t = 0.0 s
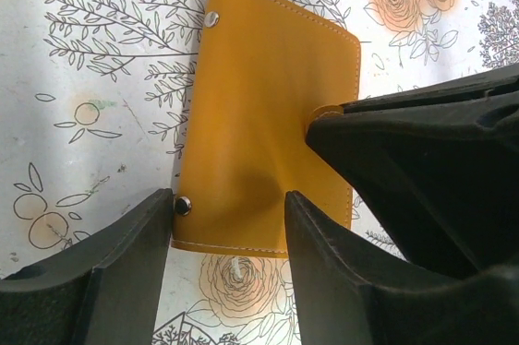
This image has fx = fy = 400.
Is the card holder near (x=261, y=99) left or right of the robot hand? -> right
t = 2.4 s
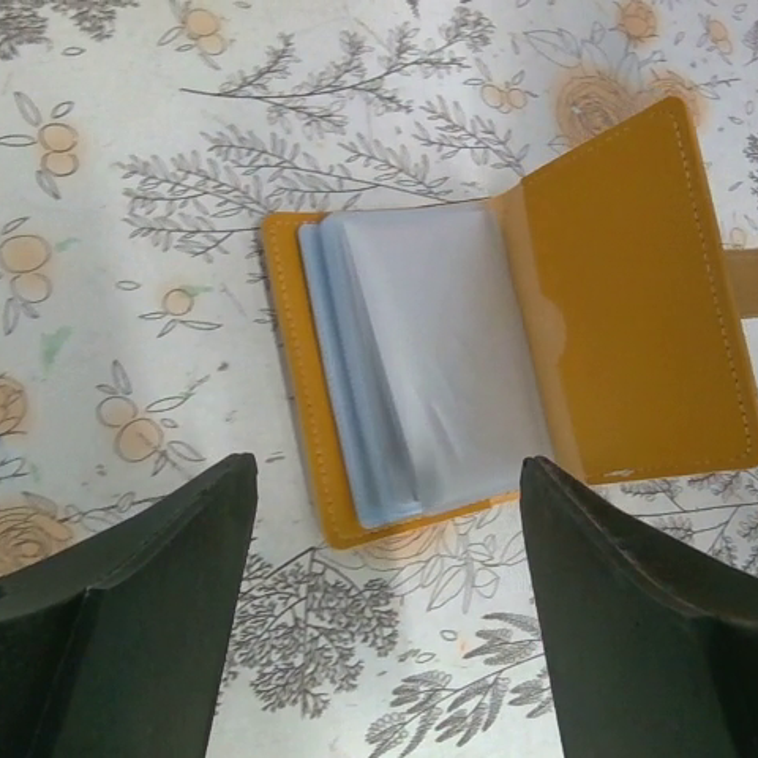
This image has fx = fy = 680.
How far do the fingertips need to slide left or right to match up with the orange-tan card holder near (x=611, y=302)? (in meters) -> 0.064 meters right
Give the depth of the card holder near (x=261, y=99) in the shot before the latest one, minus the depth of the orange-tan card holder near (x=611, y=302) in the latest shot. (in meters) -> -0.039 meters
